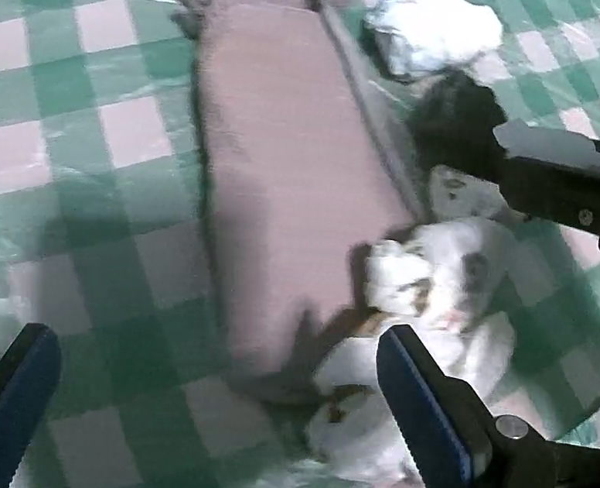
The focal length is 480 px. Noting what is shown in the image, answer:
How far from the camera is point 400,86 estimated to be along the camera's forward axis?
0.270 m

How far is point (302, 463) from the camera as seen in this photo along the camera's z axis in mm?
190

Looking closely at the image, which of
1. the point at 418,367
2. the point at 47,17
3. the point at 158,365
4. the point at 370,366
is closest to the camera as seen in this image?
the point at 418,367

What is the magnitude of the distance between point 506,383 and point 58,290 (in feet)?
0.709

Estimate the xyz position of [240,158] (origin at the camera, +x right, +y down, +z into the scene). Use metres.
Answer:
(-0.023, -0.033, 0.180)

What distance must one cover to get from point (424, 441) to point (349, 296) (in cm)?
9.7

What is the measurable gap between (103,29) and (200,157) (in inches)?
3.63

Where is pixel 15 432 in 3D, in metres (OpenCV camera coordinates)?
(-0.054, 0.039, 0.076)

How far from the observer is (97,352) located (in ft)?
0.597

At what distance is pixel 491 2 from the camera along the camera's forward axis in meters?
0.310

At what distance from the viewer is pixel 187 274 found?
206 millimetres

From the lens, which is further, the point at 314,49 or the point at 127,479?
the point at 314,49

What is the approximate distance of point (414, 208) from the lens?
0.687ft

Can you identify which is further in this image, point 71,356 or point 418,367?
point 71,356

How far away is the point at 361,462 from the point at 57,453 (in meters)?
0.120

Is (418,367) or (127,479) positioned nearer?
(418,367)

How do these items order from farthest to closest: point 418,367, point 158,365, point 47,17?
point 47,17 → point 158,365 → point 418,367

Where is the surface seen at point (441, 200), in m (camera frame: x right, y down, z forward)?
(0.061, -0.018, 0.197)

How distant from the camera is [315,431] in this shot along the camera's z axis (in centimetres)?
16.8

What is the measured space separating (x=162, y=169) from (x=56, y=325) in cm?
8.8

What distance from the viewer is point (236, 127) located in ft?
0.593

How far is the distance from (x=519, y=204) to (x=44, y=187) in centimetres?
19.5

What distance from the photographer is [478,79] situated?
0.290m
